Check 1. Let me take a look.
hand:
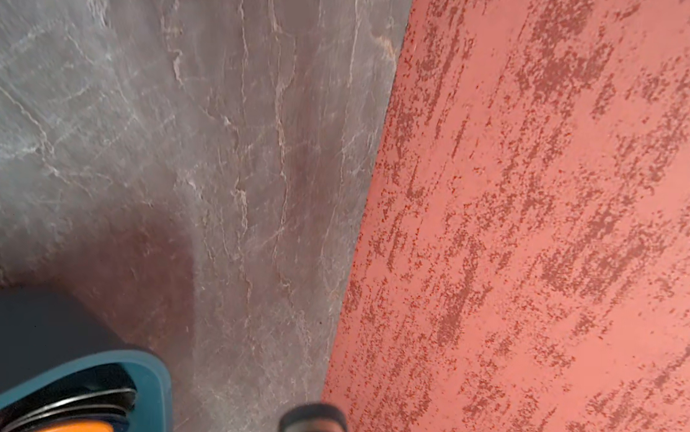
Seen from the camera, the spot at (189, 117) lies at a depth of 8.4 inches.
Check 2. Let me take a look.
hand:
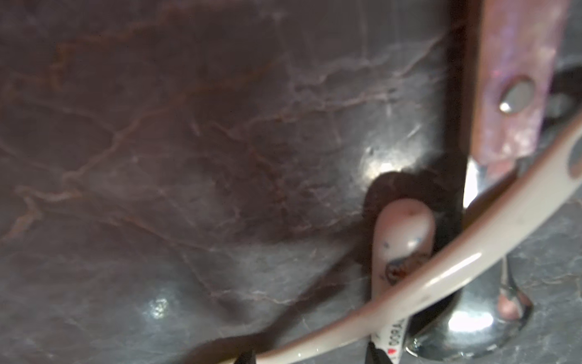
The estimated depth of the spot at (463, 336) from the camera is 3.2 inches.
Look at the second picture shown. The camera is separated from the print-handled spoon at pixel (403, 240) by 2.6 inches.
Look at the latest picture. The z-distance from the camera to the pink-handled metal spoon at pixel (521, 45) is 1.7 inches.
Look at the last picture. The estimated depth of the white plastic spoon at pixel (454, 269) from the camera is 2.4 inches.
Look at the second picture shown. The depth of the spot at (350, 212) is 3.0 inches.
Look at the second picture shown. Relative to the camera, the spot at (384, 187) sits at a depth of 2.8 inches.
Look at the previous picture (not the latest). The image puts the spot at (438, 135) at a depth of 14.6 inches.
